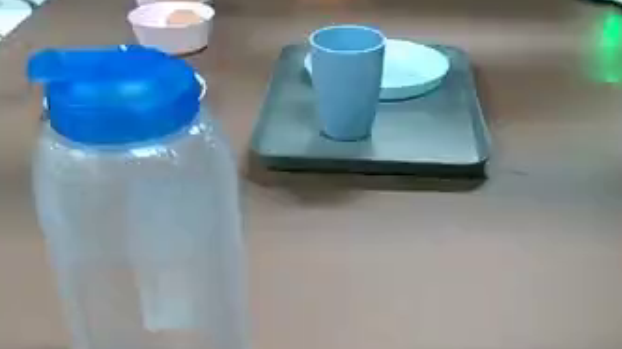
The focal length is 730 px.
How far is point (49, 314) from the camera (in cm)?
54.6
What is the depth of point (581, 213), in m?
0.680
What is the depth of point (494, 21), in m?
1.154
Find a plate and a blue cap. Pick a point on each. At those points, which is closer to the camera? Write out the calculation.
Plate: pixel (413, 68), depth ~ 89.9 cm
Blue cap: pixel (111, 96), depth ~ 28.3 cm
Comparison: 28.3 < 89.9
Answer: blue cap
